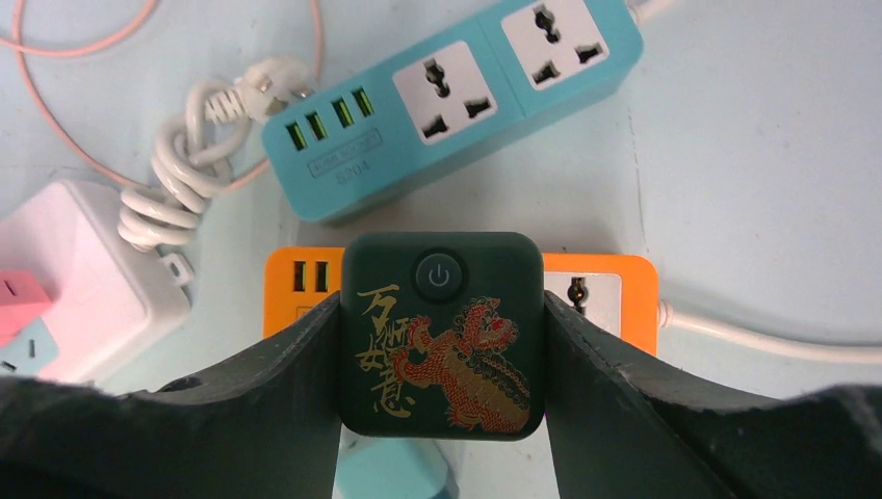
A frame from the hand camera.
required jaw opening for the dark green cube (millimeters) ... 50
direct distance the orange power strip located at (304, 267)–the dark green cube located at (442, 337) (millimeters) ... 88
